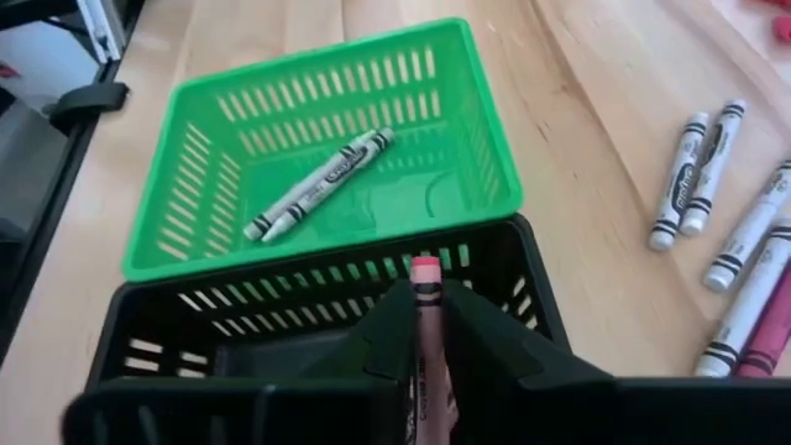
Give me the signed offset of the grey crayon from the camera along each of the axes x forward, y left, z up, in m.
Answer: (0.215, 0.040, 0.019)
